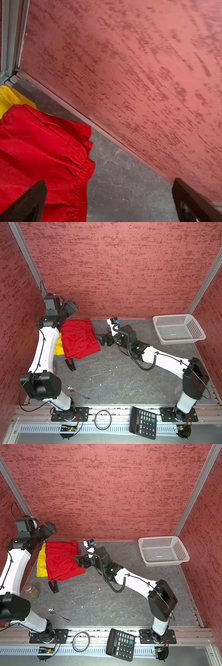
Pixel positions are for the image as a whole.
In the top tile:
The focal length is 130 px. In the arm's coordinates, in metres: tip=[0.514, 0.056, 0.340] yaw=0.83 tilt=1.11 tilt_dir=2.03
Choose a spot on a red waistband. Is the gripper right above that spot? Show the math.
Red waistband: pixel (83, 173)
Spot straight below the gripper: (29, 192)
Gap right in the picture ≈ 0.108 m
Gap up in the picture ≈ 0.039 m
Picture right, in the arm's axes = (cos(yaw), sin(yaw)) = (cos(0.83), sin(0.83)) = (0.675, 0.738)
Picture up, in the arm's axes = (-sin(yaw), cos(yaw)) = (-0.738, 0.675)
Move = gap right · picture right + gap up · picture up = 0.108 · (0.675, 0.738) + 0.039 · (-0.738, 0.675) = (0.044, 0.106) m
Target = tip + move = (0.514, 0.056) + (0.044, 0.106) = (0.558, 0.162) m
Length of the move = √(0.044² + 0.106²) = 0.115 m
Lined up (within 0.02 m)? 0.115 ≥ 0.02, so no
